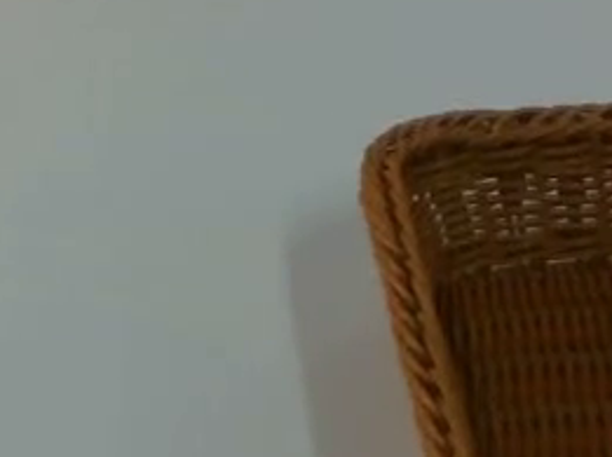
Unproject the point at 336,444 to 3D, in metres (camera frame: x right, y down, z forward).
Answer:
(0.011, 0.076, 0.510)

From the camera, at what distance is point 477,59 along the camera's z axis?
0.690 meters

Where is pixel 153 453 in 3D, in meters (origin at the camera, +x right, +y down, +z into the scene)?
(-0.053, 0.079, 0.502)

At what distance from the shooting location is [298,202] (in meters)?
0.608

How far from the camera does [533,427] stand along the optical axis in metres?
0.510

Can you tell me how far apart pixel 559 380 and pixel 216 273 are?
13.9 cm

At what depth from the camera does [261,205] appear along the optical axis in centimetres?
60.6

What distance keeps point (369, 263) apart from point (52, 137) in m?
0.157

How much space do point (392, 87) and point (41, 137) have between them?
16.1 centimetres

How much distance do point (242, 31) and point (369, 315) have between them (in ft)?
0.651

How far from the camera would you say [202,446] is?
0.505 m

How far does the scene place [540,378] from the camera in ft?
1.724

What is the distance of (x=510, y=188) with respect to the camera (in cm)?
55.7

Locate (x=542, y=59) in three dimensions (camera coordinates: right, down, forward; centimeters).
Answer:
(10.7, -7.6, 69.2)

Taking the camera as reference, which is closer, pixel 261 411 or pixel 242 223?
pixel 261 411

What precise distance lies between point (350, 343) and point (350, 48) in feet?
0.636

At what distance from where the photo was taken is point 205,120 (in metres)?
0.649

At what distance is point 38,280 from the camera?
22.27 inches

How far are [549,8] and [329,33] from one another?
4.22 inches
